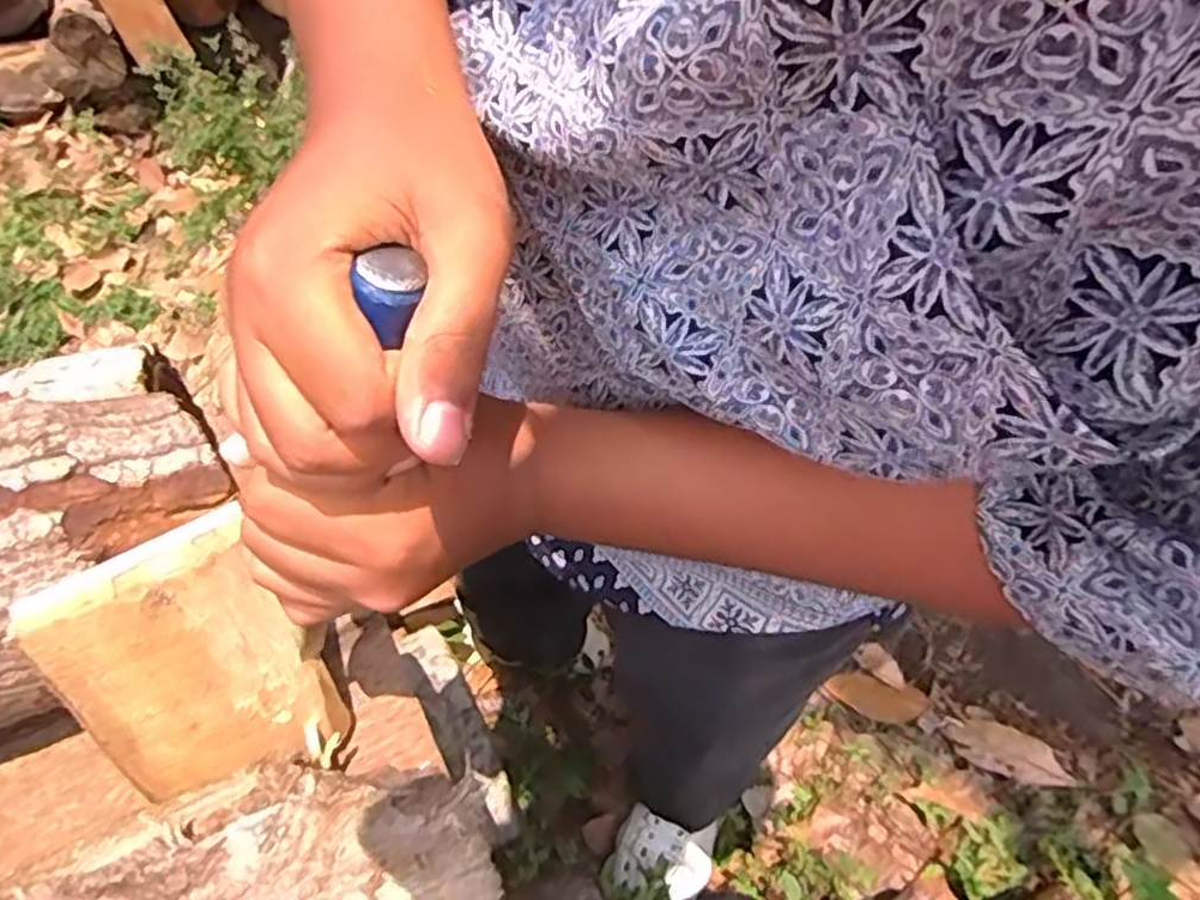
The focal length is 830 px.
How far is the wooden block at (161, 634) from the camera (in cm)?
37.6
